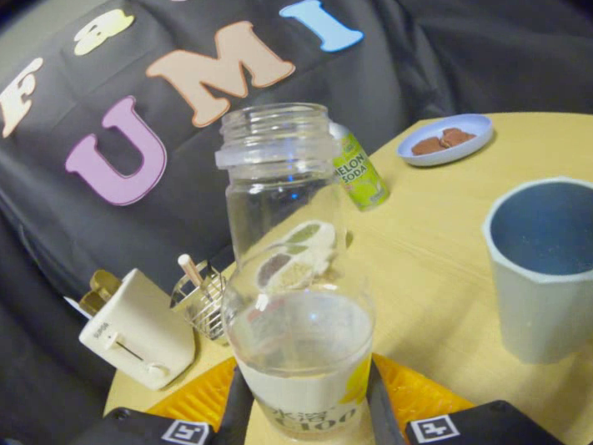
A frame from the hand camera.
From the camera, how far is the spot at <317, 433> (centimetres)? 9.9 cm
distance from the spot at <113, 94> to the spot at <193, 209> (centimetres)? 49.3 cm
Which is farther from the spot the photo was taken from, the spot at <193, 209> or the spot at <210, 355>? the spot at <193, 209>
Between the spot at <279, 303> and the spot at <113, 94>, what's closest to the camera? the spot at <279, 303>
